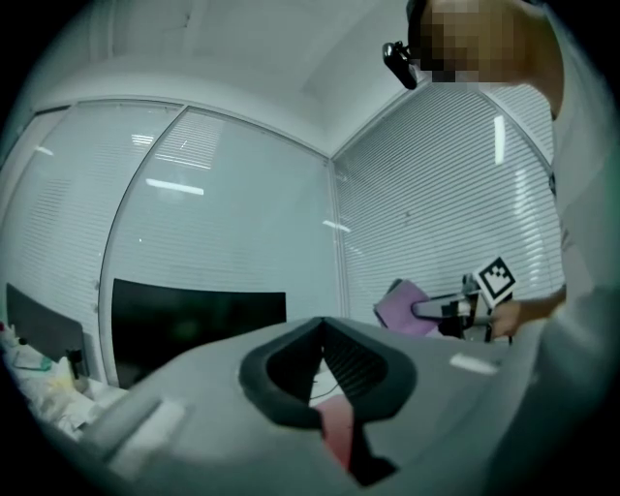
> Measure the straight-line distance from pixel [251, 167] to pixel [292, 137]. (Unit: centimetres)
around 51.3 cm
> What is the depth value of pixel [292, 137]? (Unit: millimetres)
around 1024 mm
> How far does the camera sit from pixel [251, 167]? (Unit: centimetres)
around 79.4 cm
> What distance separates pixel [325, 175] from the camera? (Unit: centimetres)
around 115.6 cm
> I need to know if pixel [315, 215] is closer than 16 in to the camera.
no
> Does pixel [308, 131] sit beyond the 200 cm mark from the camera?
no
